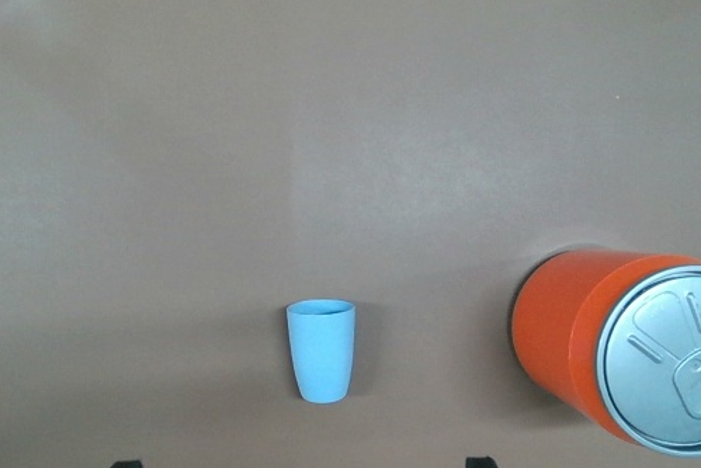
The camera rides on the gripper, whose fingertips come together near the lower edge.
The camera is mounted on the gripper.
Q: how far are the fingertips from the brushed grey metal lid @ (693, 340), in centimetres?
43.1 cm in a straight line.
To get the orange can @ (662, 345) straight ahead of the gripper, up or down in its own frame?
Move the gripper down.
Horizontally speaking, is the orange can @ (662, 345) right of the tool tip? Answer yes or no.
yes
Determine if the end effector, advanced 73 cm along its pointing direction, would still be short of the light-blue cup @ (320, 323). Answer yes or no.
no
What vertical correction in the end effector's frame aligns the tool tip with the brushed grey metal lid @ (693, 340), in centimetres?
Go 3.6 cm down.
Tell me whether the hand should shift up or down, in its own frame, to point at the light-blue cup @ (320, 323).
It's down.
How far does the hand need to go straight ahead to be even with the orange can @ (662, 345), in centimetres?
Roughly 29.2 cm.
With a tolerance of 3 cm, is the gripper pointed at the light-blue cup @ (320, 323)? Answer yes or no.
no
